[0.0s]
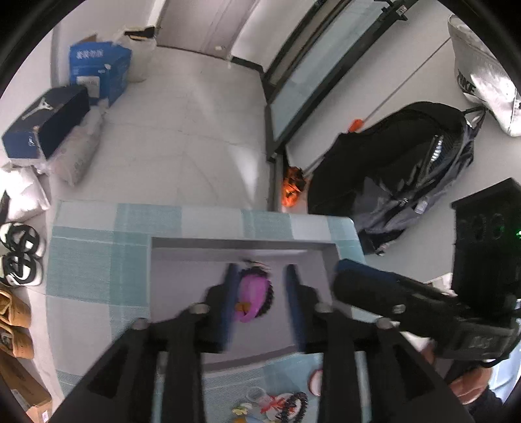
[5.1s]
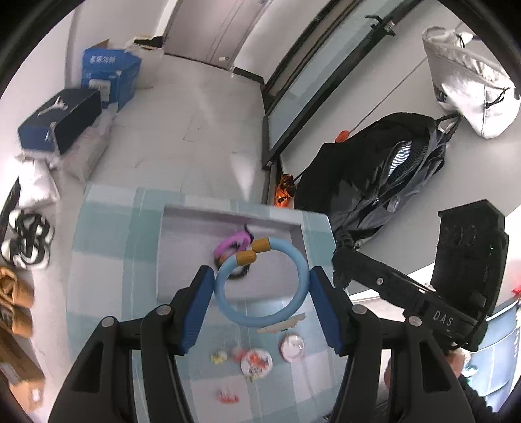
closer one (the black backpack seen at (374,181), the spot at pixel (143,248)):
spot at pixel (143,248)
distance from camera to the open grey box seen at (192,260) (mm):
237
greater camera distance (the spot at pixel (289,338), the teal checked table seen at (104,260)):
spot at pixel (289,338)
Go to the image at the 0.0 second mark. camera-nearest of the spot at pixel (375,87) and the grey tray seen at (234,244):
grey tray seen at (234,244)
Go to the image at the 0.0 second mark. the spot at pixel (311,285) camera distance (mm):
224
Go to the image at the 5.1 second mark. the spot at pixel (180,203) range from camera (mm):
266
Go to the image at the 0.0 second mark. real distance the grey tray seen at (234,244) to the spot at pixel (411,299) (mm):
132
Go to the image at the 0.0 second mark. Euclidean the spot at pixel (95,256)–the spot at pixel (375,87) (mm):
818
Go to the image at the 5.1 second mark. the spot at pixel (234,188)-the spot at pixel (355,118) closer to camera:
spot at pixel (355,118)
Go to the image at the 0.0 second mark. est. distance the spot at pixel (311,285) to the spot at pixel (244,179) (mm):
706
